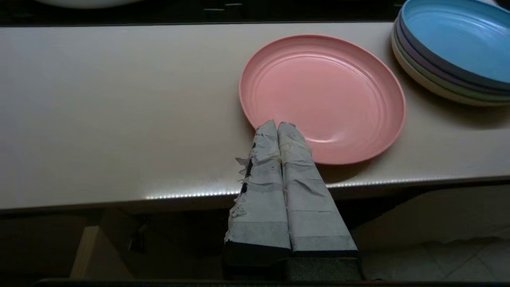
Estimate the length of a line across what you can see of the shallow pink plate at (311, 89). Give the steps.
Physical span ≈ 19.9 cm
Edge pixels: (252, 56), (397, 137)
Span in pixels = √((397 − 252)² + (137 − 56)²) = 166 px
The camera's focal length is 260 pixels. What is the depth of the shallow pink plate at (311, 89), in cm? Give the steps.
Depth = focal length × physical span ÷ span in pixels = 260 × 19.9 ÷ 166 = 31.2 cm
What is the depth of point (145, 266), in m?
0.42
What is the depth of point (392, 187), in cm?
29.3
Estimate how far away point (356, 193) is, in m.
0.30
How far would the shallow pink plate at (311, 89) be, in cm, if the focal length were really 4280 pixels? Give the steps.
Depth = focal length × physical span ÷ span in pixels = 4280 × 19.9 ÷ 166 = 513.1 cm
